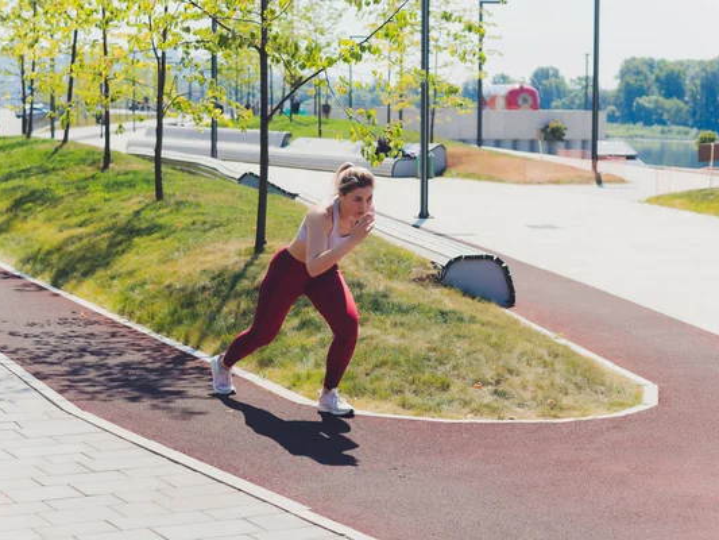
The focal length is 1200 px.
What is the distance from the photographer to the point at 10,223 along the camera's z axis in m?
20.0

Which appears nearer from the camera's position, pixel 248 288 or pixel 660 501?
pixel 660 501

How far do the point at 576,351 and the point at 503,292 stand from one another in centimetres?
299

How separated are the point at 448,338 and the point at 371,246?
4802mm

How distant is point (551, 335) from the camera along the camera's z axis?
1220 cm

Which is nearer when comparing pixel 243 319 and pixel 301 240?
pixel 301 240

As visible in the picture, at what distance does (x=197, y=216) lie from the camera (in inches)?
667

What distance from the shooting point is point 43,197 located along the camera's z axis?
70.0 ft

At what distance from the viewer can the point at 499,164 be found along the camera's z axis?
139ft

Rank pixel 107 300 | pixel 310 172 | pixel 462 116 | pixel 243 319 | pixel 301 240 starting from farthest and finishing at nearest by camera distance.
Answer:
pixel 462 116, pixel 310 172, pixel 107 300, pixel 243 319, pixel 301 240

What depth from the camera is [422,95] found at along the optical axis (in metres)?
23.1

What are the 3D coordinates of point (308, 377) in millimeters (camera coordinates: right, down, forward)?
(-419, 877, 9848)

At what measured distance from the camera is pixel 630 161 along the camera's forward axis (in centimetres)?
6193

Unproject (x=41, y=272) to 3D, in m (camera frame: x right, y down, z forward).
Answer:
(-4.23, 0.03, 16.02)

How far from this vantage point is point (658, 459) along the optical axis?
7775 mm

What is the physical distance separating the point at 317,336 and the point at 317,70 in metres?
3.78

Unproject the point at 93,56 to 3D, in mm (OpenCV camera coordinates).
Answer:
(-5035, -4051, 22846)

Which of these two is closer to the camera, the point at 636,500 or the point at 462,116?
the point at 636,500

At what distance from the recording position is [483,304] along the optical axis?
13.4 meters

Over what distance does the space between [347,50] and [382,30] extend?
3.47ft

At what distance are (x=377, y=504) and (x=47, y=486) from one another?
1.83 metres

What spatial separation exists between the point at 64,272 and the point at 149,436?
8.11m

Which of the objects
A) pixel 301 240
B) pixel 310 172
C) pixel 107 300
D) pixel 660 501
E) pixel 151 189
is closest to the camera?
pixel 660 501
